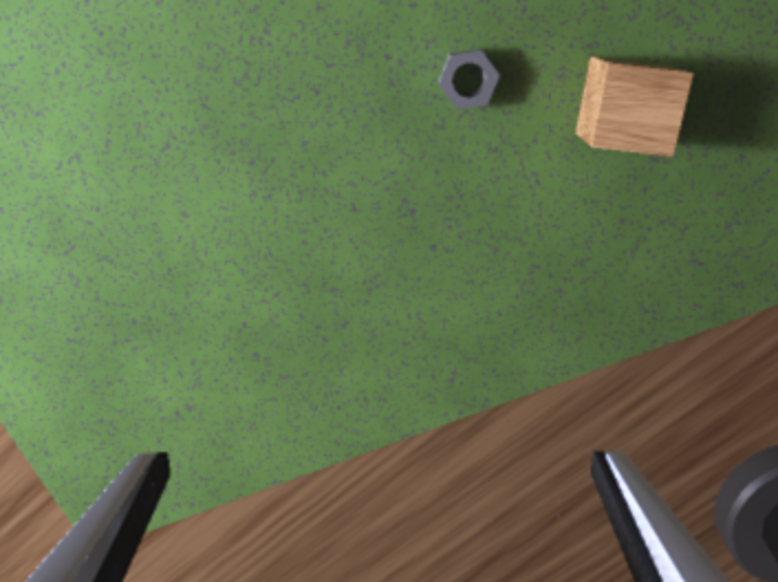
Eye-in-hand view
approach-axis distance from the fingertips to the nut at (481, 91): 273 millimeters.
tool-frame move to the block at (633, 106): 112 millimeters to the right, 19 millimeters up and 246 millimeters forward.
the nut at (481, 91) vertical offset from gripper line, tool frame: 23 millimeters up.
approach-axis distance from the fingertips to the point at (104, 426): 289 millimeters.
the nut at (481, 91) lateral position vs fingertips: 45 millimeters to the right.
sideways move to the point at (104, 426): 170 millimeters to the left.
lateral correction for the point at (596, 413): Right.
